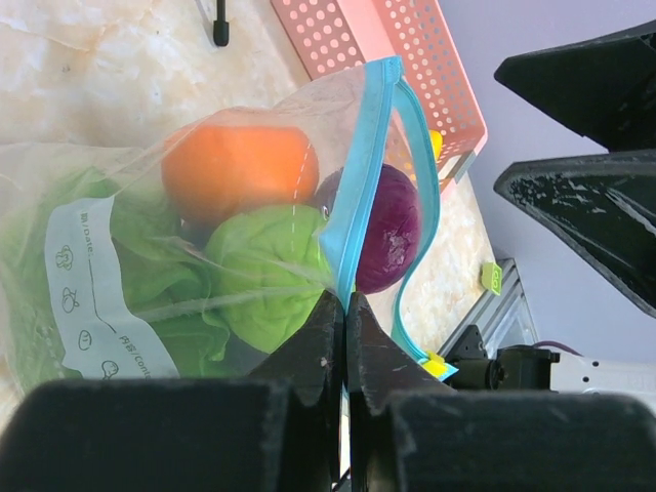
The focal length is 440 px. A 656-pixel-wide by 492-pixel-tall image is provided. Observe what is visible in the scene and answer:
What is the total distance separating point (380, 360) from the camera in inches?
3.53

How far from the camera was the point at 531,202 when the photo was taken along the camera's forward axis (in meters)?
0.158

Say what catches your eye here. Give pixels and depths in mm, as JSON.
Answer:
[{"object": "thin teal zipper", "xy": [363, 174], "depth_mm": 140}]

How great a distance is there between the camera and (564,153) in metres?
0.701

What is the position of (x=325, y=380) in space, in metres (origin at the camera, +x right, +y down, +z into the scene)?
(0.000, 0.024, 0.078)

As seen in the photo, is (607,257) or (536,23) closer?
(607,257)

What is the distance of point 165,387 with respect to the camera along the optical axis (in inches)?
1.33

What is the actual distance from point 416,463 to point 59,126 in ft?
1.175

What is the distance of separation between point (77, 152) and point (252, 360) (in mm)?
238

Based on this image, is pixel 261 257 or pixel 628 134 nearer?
pixel 261 257

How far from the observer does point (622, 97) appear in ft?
0.708

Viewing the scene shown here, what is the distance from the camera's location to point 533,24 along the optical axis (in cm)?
65.2

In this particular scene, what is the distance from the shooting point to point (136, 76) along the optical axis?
1.178 ft

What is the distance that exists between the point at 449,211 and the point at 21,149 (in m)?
0.558

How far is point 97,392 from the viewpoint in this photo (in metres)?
0.034

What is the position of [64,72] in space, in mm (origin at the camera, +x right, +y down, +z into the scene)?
(-189, -124, 321)

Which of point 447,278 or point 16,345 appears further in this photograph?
point 447,278

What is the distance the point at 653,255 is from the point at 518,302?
71.8cm
